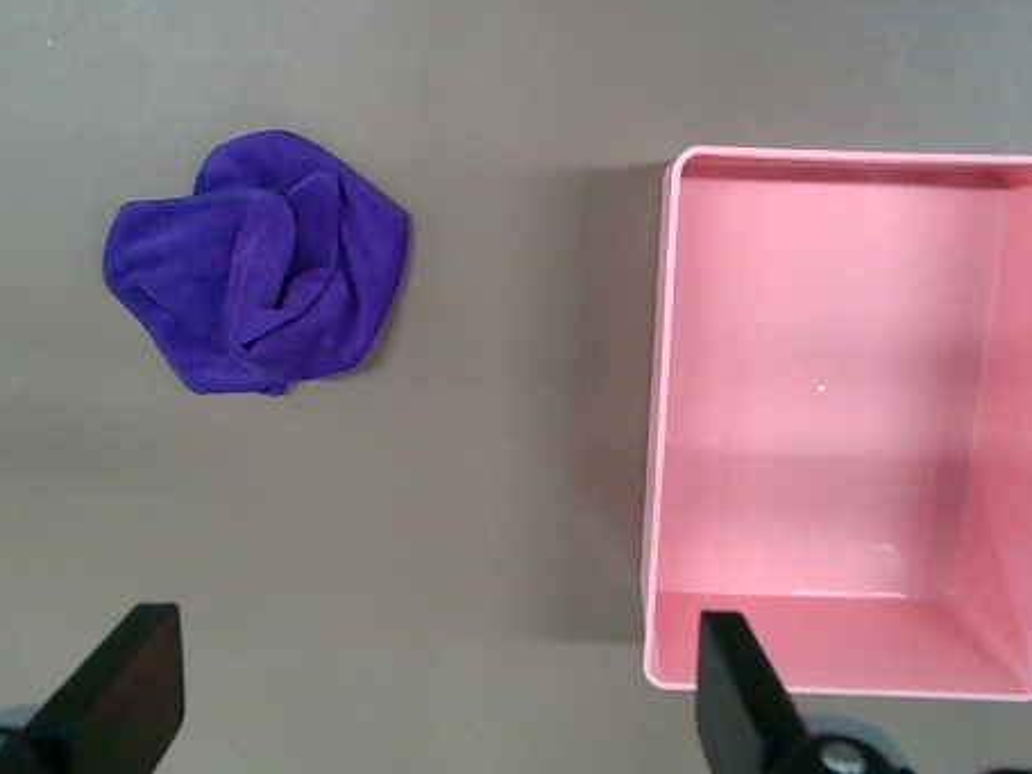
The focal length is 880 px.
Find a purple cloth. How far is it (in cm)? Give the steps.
Location: (261, 280)
Edge pixels: (160, 349), (368, 184)
Size in pixels = √((368 - 160)² + (349 - 184)²) = 265 px
Real size ≈ 17.9 cm
Distance from the camera = focal length × real size / size in pixels = 880 × 17.9 / 265 = 59.4 cm
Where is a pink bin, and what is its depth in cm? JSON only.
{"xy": [881, 321], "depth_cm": 57.2}
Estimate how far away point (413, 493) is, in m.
0.611
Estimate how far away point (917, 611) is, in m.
0.592
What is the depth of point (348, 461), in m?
0.609
